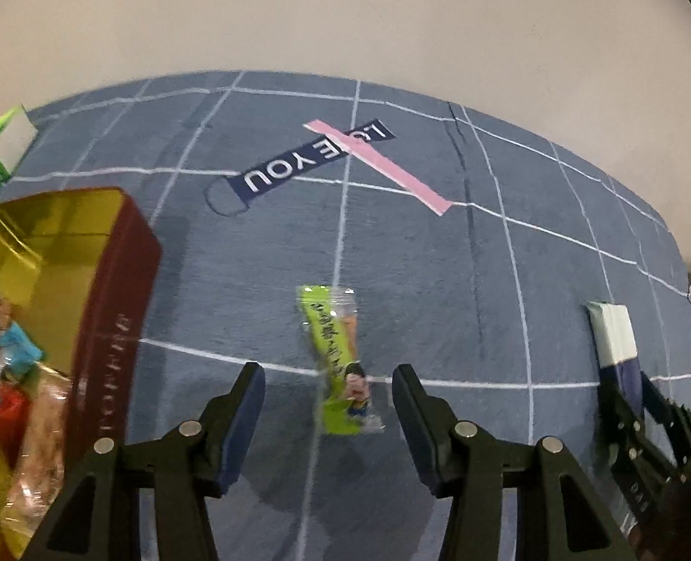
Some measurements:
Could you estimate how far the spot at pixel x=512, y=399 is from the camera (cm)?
Close to 14.8 cm.
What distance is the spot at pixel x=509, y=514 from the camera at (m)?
Maybe 0.115 m.
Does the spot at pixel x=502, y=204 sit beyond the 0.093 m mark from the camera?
yes
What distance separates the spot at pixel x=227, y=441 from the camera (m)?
Estimated at 0.068 m.
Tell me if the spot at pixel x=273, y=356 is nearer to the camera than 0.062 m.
no
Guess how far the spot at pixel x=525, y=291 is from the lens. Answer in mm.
Its depth is about 183 mm.
